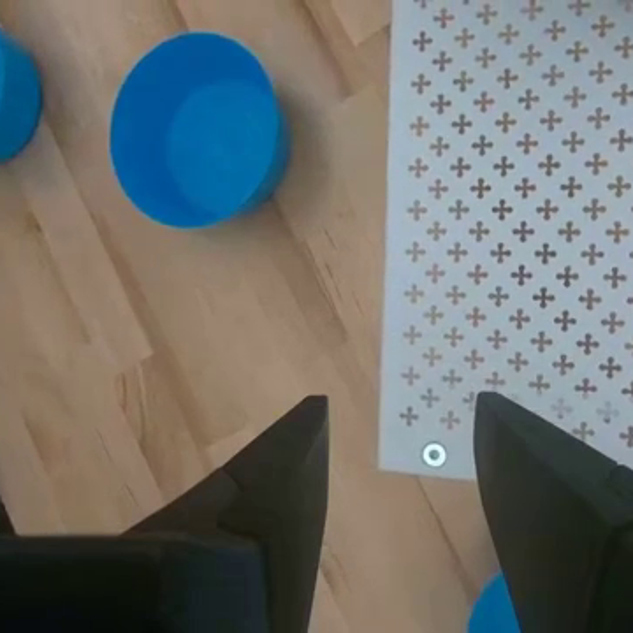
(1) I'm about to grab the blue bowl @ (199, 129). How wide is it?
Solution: 0.112 m
